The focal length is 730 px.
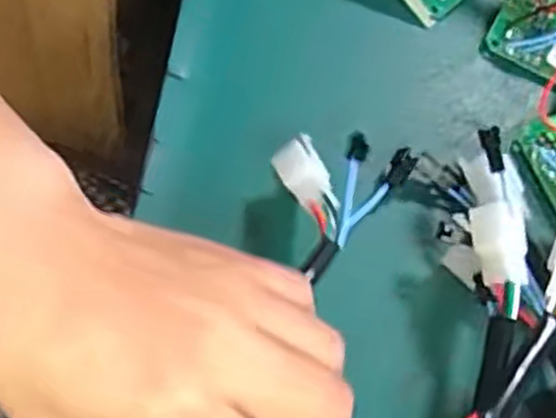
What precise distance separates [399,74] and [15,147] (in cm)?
18.7

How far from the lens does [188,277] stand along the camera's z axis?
206 mm

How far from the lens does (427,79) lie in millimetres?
338

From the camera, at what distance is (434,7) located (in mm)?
345

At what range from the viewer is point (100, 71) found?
0.530 meters

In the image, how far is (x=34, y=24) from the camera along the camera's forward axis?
509mm

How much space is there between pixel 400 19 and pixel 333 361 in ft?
0.630

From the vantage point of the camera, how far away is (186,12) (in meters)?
0.344

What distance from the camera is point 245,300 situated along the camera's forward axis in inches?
8.25

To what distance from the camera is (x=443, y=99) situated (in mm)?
336

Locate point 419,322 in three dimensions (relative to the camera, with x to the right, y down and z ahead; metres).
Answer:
(0.057, 0.046, 0.291)

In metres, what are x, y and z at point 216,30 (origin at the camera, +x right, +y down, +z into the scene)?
(-0.029, -0.082, 0.341)

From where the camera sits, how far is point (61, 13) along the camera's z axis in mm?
496

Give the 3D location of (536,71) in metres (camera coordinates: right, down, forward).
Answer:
(0.118, -0.062, 0.338)

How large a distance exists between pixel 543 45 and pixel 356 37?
84mm
